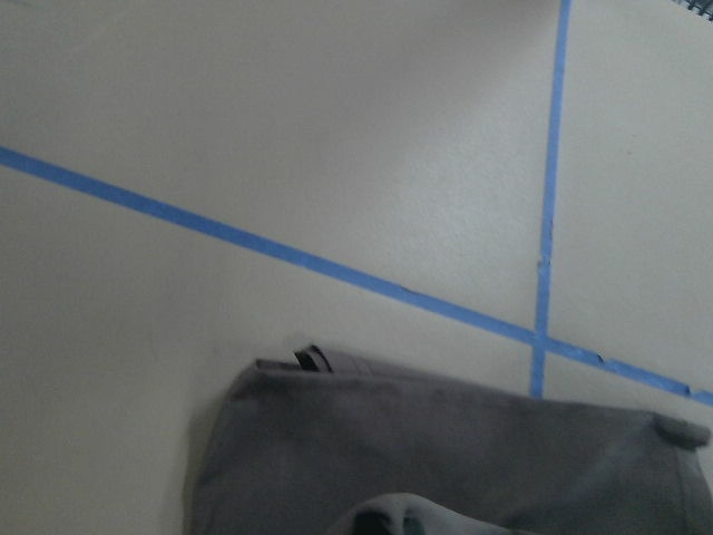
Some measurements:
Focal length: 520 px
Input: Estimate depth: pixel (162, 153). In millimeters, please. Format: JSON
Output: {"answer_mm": 311}
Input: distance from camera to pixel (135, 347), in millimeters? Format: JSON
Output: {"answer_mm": 273}
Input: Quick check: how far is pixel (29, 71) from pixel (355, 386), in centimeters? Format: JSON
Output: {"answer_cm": 26.5}
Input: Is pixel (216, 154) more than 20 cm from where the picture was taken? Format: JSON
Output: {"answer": true}
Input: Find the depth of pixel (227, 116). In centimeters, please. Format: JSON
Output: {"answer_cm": 33.2}
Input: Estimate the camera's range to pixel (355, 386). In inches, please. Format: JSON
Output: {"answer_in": 11.9}
